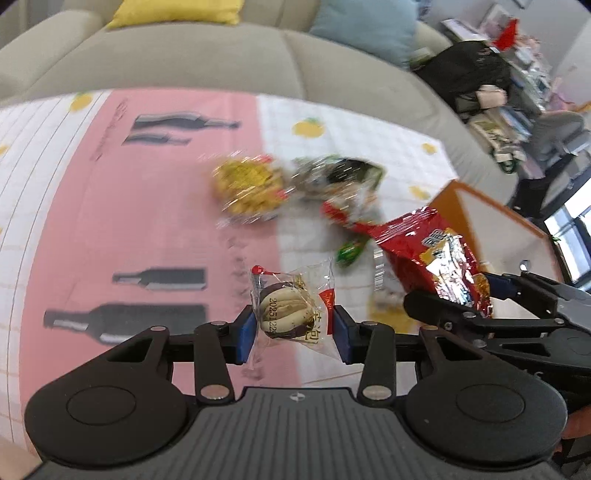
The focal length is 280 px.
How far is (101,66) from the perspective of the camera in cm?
40.4

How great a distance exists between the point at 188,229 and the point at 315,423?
27.2 cm

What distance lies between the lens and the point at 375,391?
0.06 m

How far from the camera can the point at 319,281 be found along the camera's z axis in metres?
0.15

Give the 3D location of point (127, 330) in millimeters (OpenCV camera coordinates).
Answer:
(-157, 78, 211)

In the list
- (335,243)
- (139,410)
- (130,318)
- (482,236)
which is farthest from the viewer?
(482,236)

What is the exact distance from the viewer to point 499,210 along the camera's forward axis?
33.4 cm

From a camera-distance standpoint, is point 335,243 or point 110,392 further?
point 335,243

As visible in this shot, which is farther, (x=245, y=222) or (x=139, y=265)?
(x=245, y=222)

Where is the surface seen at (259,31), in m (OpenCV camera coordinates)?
(-0.124, -0.712, 0.699)

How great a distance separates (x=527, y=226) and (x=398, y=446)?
499 mm

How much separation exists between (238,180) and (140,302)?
0.17m

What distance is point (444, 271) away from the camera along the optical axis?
15.6 cm

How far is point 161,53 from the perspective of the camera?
472 mm

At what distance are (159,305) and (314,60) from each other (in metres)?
0.76

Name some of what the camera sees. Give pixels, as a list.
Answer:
- clear-wrapped pastry (286, 309)

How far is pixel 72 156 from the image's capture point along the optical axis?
0.918ft

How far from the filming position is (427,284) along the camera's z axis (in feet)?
0.50
